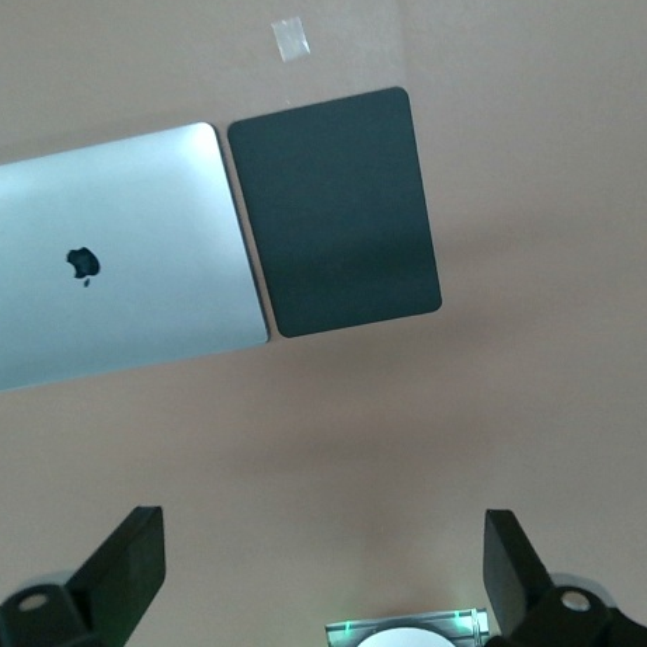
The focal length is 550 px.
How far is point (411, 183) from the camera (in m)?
0.49
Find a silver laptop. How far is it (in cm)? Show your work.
Pixel: (94, 260)
Edges: (61, 153), (107, 369)
Span in pixels = sqrt((107 - 61)^2 + (369 - 153)^2) = 221 px
Physical span: about 20.9 cm
Distance = focal length * physical span / span in pixels = 550 * 20.9 / 221 = 52.0 cm
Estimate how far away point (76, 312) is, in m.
0.53
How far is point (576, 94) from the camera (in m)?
0.46
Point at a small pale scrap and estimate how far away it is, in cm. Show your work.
Pixel: (288, 30)
Edges: (285, 20), (297, 57)
Span in pixels = sqrt((297 - 285)^2 + (57 - 20)^2) = 39 px
Physical span: about 3.1 cm
Distance = focal length * physical span / span in pixels = 550 * 3.1 / 39 = 43.7 cm
